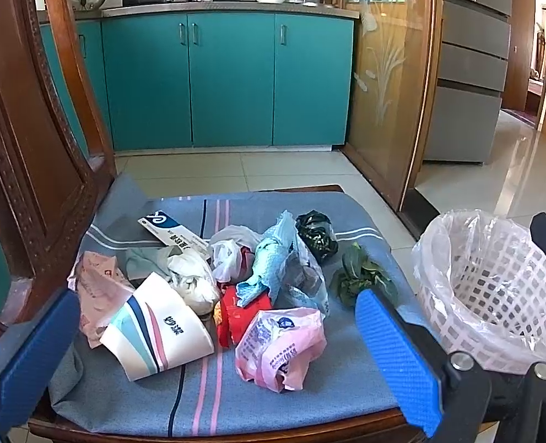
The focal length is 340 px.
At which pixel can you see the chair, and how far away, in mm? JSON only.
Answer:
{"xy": [231, 391], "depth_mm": 273}

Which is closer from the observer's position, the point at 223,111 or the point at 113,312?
the point at 113,312

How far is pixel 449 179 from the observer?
67.80 inches

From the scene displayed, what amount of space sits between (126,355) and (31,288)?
3.98 inches

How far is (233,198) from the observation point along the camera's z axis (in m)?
0.54

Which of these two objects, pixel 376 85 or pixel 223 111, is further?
pixel 223 111

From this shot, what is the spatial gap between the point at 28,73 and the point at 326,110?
1.62m

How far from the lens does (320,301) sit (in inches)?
13.74

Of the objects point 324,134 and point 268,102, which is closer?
point 268,102

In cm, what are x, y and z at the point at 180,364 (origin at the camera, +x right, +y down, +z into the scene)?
(-8.0, 13.2, 28.2)

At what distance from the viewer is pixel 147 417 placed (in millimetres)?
233

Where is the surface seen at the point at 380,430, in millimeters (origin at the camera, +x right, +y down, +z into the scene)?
(108, 194, 260)

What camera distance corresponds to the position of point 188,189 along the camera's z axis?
56.07 inches

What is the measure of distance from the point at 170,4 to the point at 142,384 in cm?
155.0

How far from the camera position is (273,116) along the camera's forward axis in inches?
66.19

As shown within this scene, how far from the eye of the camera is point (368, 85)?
5.006ft

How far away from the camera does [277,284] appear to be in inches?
13.24

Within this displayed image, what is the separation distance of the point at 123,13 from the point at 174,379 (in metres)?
1.56
